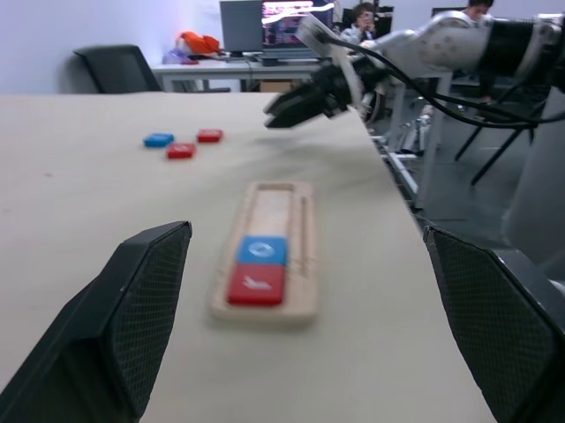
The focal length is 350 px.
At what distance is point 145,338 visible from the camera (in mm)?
70

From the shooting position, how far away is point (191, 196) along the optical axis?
32.4 cm

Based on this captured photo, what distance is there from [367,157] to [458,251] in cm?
32.3

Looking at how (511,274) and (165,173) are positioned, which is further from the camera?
(165,173)

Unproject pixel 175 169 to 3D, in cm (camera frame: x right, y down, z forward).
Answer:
(-11.8, -4.9, 38.3)

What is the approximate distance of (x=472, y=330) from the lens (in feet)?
0.255

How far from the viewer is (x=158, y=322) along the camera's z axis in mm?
77

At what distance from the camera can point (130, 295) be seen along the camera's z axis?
2.54 inches

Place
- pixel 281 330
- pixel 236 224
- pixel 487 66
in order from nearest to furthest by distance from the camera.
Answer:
pixel 281 330
pixel 236 224
pixel 487 66

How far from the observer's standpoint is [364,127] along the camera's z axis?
1.631 ft

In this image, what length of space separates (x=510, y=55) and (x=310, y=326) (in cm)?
35.4

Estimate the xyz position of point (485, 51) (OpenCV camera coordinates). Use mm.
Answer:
(211, -169, 356)

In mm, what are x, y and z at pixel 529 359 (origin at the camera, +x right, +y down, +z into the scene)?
(44, 26, 61)

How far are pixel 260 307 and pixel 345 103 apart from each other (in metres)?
0.300

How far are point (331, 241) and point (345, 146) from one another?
0.656 feet

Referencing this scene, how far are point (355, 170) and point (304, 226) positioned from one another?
0.430ft

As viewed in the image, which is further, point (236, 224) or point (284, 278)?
point (236, 224)

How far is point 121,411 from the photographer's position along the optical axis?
0.064 metres

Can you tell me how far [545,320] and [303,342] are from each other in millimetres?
133

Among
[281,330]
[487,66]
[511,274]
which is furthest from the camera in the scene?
[487,66]

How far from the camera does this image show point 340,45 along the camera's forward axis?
1.243 feet

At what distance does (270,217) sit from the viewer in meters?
0.277

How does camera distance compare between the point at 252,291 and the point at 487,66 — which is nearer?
the point at 252,291
